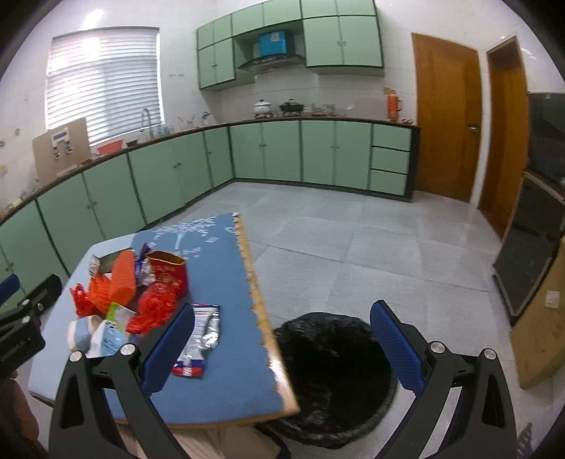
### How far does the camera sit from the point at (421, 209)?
Close to 1.78 metres.

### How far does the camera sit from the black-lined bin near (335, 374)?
Close to 0.57 metres.

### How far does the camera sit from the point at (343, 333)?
Close to 0.53 metres.

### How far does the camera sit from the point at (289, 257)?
Close to 1.29 metres.

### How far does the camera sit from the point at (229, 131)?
Close to 2.39 metres.

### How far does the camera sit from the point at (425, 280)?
Close to 1.02 metres.

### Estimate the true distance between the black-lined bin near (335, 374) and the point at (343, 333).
About 0.17 metres, straight-line.

